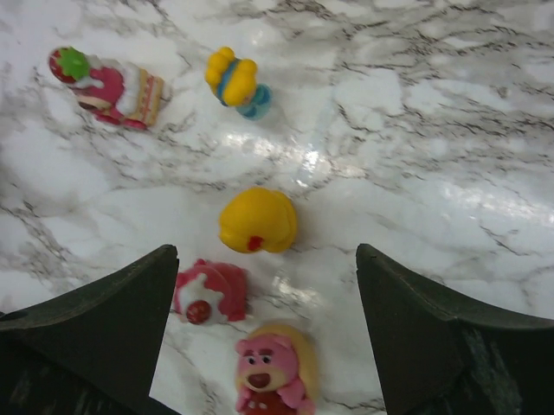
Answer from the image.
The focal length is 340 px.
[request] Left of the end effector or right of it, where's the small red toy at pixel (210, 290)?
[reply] left
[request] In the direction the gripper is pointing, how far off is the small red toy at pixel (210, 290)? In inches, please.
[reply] 0.3
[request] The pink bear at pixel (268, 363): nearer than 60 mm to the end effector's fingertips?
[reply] no
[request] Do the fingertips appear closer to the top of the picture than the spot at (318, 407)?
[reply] yes
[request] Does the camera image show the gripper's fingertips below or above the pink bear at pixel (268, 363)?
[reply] above
